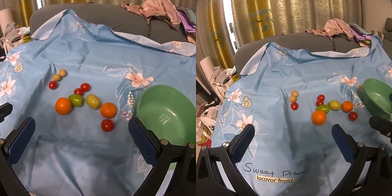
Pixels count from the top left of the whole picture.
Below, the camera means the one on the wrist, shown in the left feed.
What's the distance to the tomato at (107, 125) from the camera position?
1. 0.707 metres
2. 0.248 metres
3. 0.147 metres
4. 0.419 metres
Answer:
2. 0.248 metres
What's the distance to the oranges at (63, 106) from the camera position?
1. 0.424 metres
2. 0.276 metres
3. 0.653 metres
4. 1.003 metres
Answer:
2. 0.276 metres
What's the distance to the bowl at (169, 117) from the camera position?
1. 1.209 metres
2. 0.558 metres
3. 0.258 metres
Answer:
3. 0.258 metres
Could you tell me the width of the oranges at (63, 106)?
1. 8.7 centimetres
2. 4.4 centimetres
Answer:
2. 4.4 centimetres
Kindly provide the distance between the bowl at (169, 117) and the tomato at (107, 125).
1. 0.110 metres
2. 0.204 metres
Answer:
2. 0.204 metres
